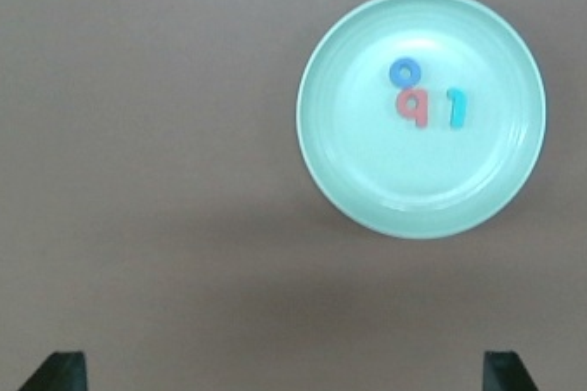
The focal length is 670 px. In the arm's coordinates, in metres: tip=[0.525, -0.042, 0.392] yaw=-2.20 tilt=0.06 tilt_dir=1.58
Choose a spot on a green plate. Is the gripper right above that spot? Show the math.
Green plate: at (359, 160)
Where the gripper would land: (340, 130)
Offset right in the image ≈ 0.015 m
Offset up in the image ≈ -0.025 m
Image right, in the arm's axes = (cos(yaw), sin(yaw)) = (cos(-2.20), sin(-2.20)) = (-0.589, -0.808)
Image up, in the arm's axes = (-sin(yaw), cos(yaw)) = (0.808, -0.589)
Move = offset right * image right + offset up * image up = 0.015 * (-0.589, -0.808) + (-0.025) * (0.808, -0.589) = (-0.029, 0.003) m
Target = tip + move = (0.525, -0.042) + (-0.029, 0.003) = (0.496, -0.039) m
Length of the move = sqrt((-0.029)^2 + 0.003^2) = 0.029 m
Lined up (within 0.02 m)? 0.029 >= 0.02, so no
